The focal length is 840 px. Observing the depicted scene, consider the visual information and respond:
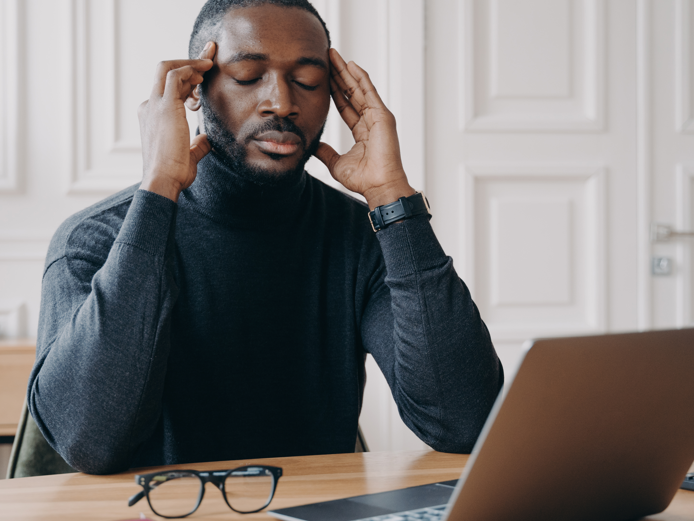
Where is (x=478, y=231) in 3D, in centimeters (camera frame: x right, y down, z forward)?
(40, -9, 261)

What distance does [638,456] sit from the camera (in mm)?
682

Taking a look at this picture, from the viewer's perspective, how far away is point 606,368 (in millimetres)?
598

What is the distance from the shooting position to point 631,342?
0.60m

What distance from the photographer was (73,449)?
93 centimetres

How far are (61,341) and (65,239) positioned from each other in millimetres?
225

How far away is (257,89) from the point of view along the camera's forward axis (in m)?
1.17

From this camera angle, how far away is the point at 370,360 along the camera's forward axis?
258 centimetres

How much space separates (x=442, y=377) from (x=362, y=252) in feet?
1.05

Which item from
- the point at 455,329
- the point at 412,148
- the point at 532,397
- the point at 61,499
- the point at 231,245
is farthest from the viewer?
the point at 412,148

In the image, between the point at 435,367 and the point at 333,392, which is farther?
the point at 333,392

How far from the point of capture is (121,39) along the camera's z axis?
7.88ft

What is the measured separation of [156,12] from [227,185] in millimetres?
1354

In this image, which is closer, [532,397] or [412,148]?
[532,397]

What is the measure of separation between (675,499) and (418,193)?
528mm

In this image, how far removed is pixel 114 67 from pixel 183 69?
1.33 m

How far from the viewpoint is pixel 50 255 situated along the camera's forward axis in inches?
47.0

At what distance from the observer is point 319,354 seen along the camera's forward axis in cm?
130

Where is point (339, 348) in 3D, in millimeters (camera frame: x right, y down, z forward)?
(-13, 136, 1312)

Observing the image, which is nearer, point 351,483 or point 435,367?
point 351,483

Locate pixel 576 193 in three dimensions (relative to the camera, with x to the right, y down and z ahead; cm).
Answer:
(72, -21, 268)

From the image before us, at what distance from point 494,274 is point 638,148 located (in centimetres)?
62

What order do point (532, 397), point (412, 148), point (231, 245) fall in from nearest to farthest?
point (532, 397), point (231, 245), point (412, 148)
